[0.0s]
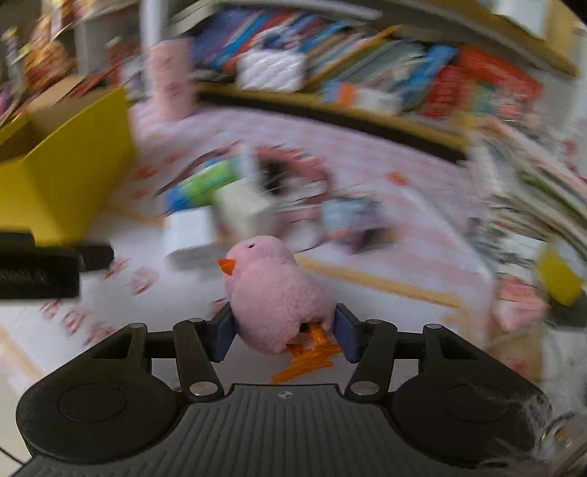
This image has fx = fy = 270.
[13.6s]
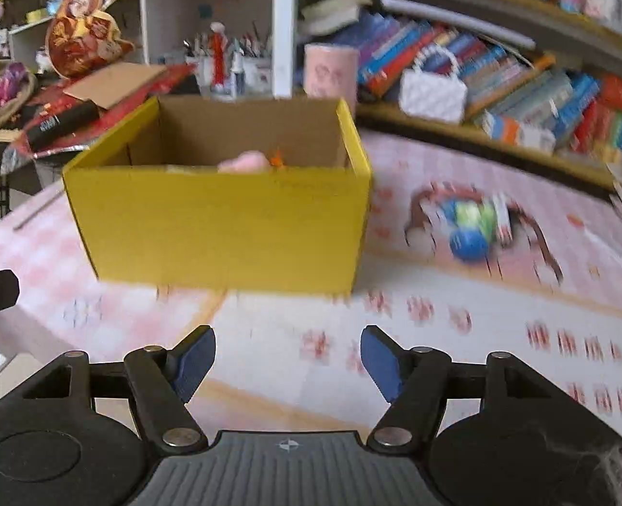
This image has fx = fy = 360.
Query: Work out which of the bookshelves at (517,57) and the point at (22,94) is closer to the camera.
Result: the bookshelves at (517,57)
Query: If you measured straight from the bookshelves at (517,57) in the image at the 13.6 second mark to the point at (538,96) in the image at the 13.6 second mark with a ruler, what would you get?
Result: 9.2cm
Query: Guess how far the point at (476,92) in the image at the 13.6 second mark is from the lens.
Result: 62.5cm
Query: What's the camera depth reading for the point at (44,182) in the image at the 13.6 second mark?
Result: 119.2cm
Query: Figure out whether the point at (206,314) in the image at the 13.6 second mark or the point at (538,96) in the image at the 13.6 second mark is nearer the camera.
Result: the point at (206,314) in the image at the 13.6 second mark
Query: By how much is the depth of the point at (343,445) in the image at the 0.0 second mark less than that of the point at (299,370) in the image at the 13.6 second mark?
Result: 21.8cm
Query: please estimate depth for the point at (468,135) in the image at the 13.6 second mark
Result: 62.5cm
